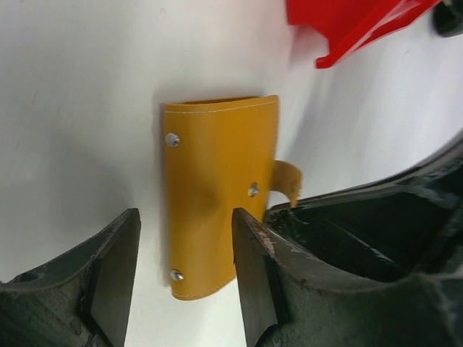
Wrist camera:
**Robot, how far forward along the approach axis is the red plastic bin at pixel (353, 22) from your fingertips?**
In the gripper's forward direction, the gap from the tips to the red plastic bin at pixel (353, 22) measures 8.1 cm.

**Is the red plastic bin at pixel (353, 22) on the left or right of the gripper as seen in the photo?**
The red plastic bin at pixel (353, 22) is positioned to the gripper's right.

